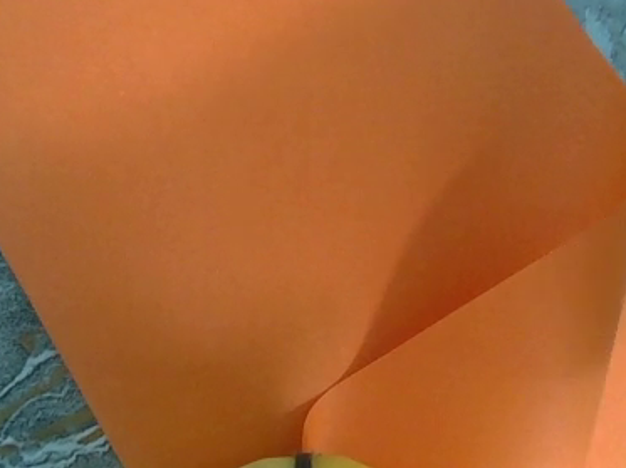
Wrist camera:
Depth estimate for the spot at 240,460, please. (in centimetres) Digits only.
9.1
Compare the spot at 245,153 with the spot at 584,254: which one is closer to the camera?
spot at 245,153
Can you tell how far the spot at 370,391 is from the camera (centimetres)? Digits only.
9.8
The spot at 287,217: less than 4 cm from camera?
nope
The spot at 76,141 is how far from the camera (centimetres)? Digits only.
8.4
